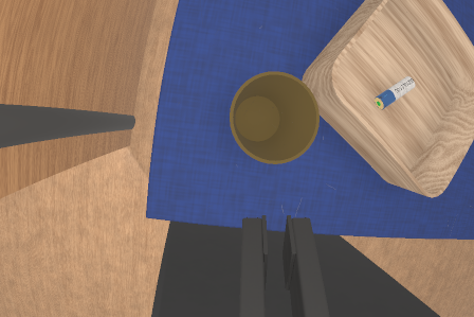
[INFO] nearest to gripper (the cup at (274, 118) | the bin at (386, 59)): The cup.
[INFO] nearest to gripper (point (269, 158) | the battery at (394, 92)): Point (269, 158).
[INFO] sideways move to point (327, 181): Right 9 cm.
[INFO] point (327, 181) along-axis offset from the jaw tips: 21 cm.
